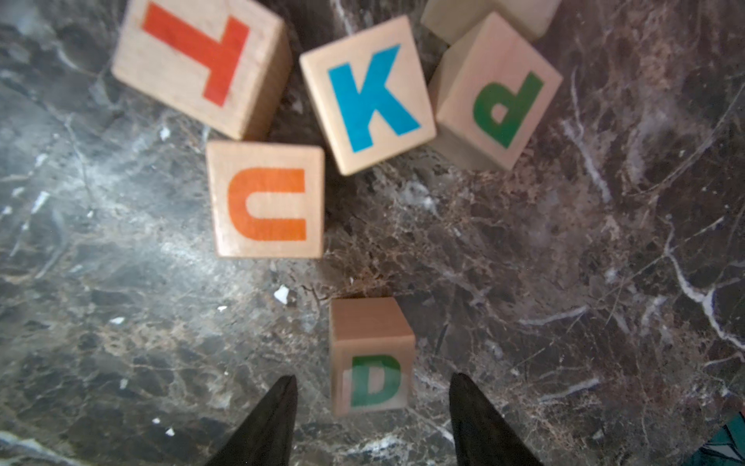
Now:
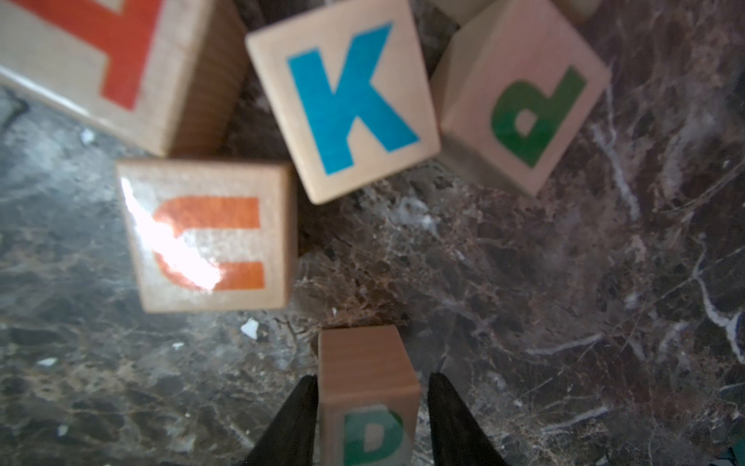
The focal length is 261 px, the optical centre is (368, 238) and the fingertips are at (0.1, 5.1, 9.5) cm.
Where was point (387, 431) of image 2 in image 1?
[387, 375]
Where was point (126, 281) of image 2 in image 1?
[185, 251]
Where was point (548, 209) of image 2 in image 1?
[530, 192]
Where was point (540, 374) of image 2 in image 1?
[533, 344]
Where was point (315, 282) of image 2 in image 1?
[335, 254]
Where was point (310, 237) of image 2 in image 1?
[332, 215]
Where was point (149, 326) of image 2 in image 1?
[200, 291]
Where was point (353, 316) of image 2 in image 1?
[367, 285]
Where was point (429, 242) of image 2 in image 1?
[430, 220]
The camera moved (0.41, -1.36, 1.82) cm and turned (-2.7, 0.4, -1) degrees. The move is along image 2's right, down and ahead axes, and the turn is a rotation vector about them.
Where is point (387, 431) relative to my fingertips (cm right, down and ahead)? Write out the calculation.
Same point in image 1: (387, 375)
Lens distortion: small
With the camera's turn undone = (387, 375) rotated by (2.7, -0.4, 1) degrees = (383, 360)
Disparity in y = 360 - 431 = -71 px
Pixels from centre = 360 - 238 = 122 px
Depth = (focal length * move down - pixels from centre * move ahead) / disparity = (261 * (-1.36) - 122 * 1.82) / (-71) = (-354.96 - 222.04) / (-71) = -577 / (-71) = 8.1 cm
Right of the camera ≈ 0.6 cm
Down from the camera ≈ 5.6 cm
Offset = (right, down, depth) - fingertips = (0.6, 5.6, 8.1) - (0.1, 5.1, 9.5) = (0.5, 0.5, -1.4) cm
Would the fingertips close on that exact spot? yes
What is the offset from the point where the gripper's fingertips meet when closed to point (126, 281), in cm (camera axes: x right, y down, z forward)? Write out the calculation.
Same point in image 1: (185, 251)
Lens distortion: small
With the camera's turn undone = (185, 251) rotated by (2.7, -0.4, 1) degrees = (182, 236)
Disparity in x = 182 - 126 = 56 px
Pixels from centre = 182 - 368 = -186 px
Depth = (focal length * move right - pixels from centre * move ahead) / disparity = (261 * 0.41 - (-186) * 1.82) / 56 = (107.01 - (-338.52)) / 56 = 445.53 / 56 = 8.0 cm
Right of the camera = (x - centre x) * depth / focal length = (126 - 368) * 8.0 / 261 = -7.4 cm
Down from the camera = (y - centre y) * depth / focal length = (281 - 238) * 8.0 / 261 = 1.3 cm
Offset = (right, down, depth) - fingertips = (-7.4, 1.3, 8.0) - (0.1, 5.1, 9.5) = (-7.5, -3.8, -1.5) cm
Would the fingertips close on that exact spot? no
